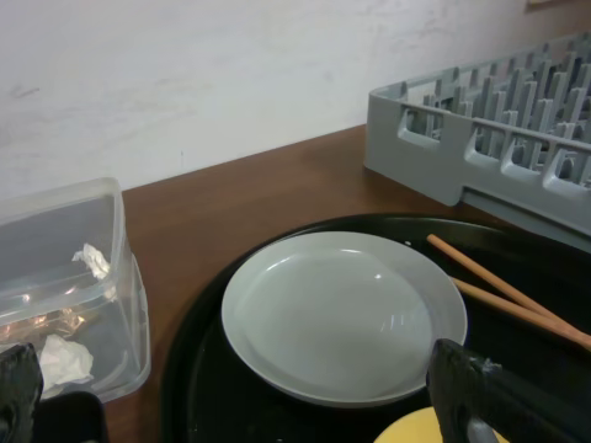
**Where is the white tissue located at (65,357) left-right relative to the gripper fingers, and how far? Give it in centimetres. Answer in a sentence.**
The left-right offset of the white tissue located at (65,357) with respect to the end effector is 11.6 centimetres left.

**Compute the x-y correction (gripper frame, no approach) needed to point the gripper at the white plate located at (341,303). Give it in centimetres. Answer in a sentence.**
To center the white plate located at (341,303) on the tool axis, the gripper moves 9.0 centimetres right and 14.2 centimetres down.

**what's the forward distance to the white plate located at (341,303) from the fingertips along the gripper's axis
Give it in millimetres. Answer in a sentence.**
Only counting the approach direction, the white plate located at (341,303) is forward of the fingertip plane by 208 millimetres.

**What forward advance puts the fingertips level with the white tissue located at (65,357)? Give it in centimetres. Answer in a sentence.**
To be level with the white tissue located at (65,357), the gripper must still advance 13.0 centimetres.

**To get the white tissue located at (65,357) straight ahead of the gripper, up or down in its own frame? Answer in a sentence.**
To aim directly at the white tissue located at (65,357), the end effector must shift, in its own frame, down.

